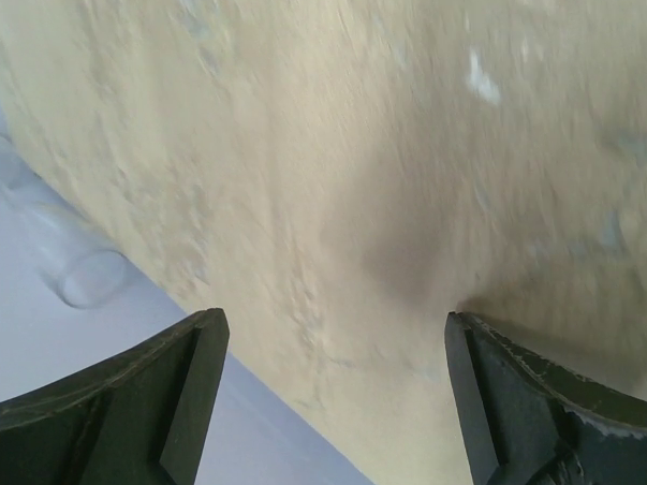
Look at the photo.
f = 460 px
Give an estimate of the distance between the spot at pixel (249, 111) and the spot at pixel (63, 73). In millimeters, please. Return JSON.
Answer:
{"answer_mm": 186}
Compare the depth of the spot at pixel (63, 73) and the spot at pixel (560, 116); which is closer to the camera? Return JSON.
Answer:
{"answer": "spot at pixel (560, 116)"}
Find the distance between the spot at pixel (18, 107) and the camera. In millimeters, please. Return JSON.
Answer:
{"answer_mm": 405}
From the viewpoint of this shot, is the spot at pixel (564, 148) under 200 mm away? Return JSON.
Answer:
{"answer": true}
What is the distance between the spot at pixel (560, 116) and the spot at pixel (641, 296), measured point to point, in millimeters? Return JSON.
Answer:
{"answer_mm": 48}
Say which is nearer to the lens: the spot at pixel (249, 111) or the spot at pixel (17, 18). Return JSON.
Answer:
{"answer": "spot at pixel (249, 111)"}
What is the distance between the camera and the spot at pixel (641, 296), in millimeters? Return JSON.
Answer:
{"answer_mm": 106}
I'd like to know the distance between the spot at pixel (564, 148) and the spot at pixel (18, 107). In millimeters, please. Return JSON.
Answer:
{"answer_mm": 441}
